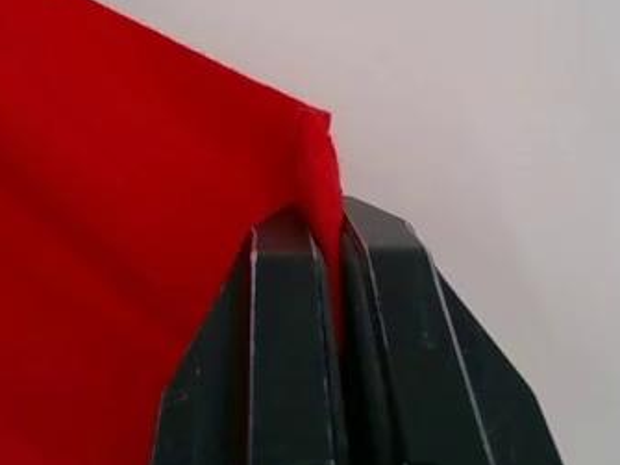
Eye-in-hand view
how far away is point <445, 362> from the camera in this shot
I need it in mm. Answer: 64 mm
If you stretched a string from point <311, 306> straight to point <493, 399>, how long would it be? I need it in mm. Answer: 17 mm
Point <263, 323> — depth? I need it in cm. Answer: 6.6 cm
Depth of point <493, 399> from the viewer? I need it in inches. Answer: 2.5 in
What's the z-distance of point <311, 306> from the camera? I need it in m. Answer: 0.067 m
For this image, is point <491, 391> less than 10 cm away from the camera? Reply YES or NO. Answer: YES
